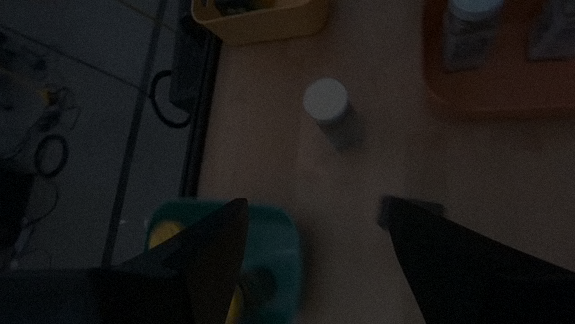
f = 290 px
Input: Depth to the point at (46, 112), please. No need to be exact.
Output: Roughly 203 cm.
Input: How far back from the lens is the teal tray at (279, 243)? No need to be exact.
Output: About 38 cm from the camera.
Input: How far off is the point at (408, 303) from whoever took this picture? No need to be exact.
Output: 32 cm or so.
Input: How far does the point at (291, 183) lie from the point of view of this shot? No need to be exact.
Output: Roughly 40 cm from the viewpoint.
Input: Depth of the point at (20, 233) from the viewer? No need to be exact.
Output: That's 185 cm.
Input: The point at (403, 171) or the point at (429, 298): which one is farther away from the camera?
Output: The point at (403, 171) is the more distant one.
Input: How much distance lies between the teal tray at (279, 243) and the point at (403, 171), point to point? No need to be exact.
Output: Just about 18 cm.
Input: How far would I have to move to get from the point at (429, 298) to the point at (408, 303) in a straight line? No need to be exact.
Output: Around 28 cm.
